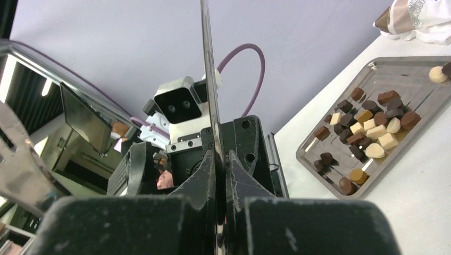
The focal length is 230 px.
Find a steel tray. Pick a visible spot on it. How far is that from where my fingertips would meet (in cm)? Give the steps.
Where the fingertips would meet: pixel (221, 154), depth ≈ 15.0 cm
Steel tray: pixel (398, 74), depth ≈ 52.9 cm
Ahead = object depth - fingertip depth = 52.9 - 15.0 = 37.9 cm
Right of the fingertips ≈ 40.6 cm
Down from the fingertips ≈ -14.3 cm
Total distance = √(ahead² + right² + down²) = √(37.9² + 40.6² + (-14.3)²) = 57.4 cm
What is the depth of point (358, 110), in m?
0.57
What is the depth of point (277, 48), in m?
0.74
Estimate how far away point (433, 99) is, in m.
0.43
